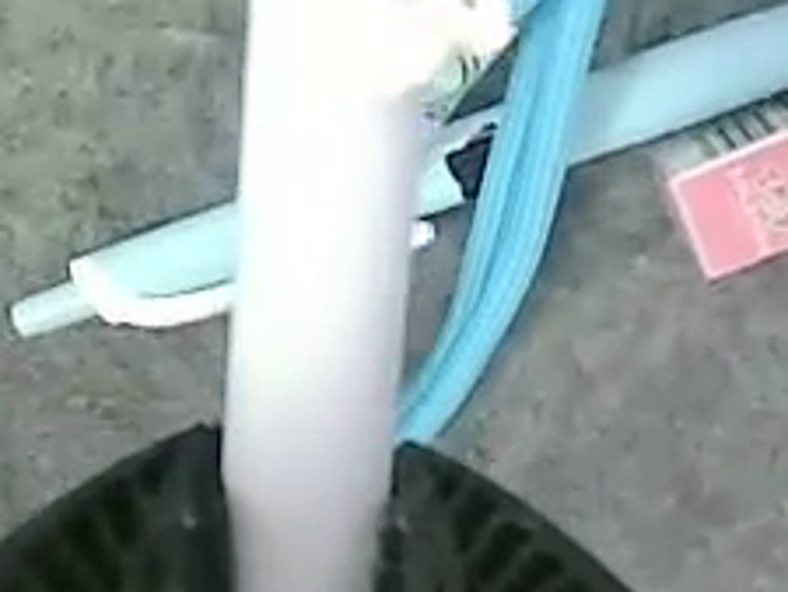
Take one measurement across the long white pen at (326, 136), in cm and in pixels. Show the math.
True span ≈ 1.3 cm
Edges: (242, 132), (420, 142)
Span in the image = √((420 − 242)² + (142 − 132)²) = 178 px
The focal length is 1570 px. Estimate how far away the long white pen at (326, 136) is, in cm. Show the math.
Depth = focal length × true span / span in the image = 1570 × 1.3 / 178 = 11.5 cm
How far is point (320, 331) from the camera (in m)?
0.12
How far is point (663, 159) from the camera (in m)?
0.21
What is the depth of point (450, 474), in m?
0.13
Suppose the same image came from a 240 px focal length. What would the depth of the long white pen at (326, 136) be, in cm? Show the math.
Depth = focal length × true span / span in the image = 240 × 1.3 / 178 = 1.8 cm
